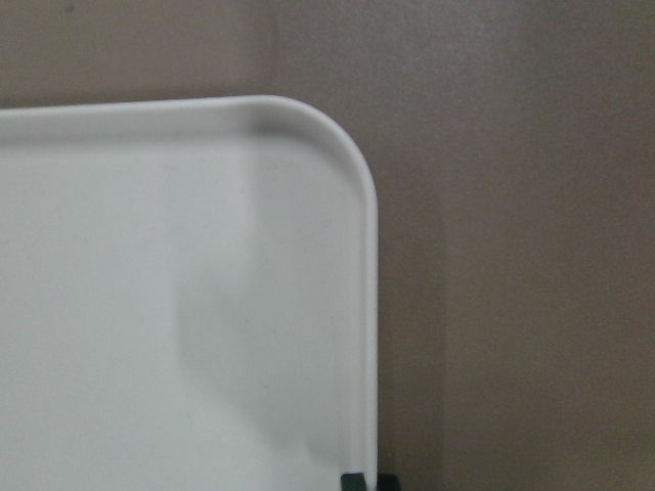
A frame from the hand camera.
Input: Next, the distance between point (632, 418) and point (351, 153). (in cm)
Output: ~11.4 centimetres.
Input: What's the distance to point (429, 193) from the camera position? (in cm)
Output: ~14.4 centimetres.
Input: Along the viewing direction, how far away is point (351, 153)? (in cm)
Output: ~14.0 centimetres.
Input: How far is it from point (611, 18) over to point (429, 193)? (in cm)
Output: ~6.9 centimetres.
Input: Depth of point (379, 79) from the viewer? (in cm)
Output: ~14.4 centimetres.
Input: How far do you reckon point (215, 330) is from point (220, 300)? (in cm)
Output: ~1.0 centimetres.
